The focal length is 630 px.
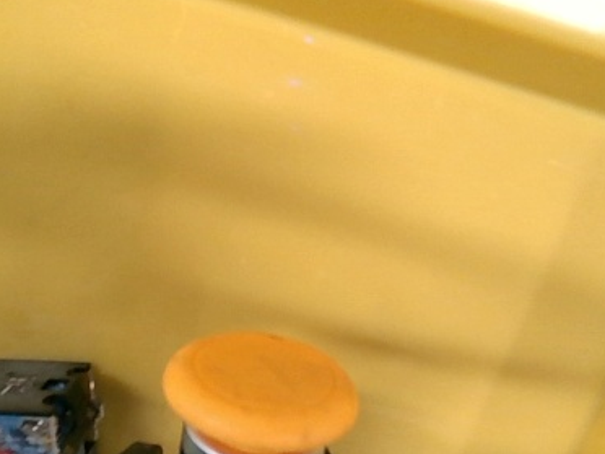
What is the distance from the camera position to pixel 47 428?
0.151 meters

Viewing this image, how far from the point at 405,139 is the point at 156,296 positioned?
7.9cm

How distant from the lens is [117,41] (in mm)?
154

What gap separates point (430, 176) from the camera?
0.163 meters

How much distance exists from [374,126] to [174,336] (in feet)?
0.260

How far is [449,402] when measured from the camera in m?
0.180

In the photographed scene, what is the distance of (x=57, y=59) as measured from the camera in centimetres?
15.5

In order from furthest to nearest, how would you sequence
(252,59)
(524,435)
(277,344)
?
1. (524,435)
2. (252,59)
3. (277,344)

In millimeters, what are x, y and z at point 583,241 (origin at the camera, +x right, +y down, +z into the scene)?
(72, 4, 168)

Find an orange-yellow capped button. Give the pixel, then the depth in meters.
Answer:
(261, 407), 0.113 meters

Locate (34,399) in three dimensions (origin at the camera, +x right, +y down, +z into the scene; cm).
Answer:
(-6.9, 4.5, 15.6)

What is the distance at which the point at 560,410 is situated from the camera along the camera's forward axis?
18.1cm

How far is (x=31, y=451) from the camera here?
15.1 centimetres

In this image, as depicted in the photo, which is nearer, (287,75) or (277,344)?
(277,344)

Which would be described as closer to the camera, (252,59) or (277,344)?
(277,344)

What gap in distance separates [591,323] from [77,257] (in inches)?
5.54

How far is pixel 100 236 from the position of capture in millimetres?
168

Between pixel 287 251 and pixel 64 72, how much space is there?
7.3cm
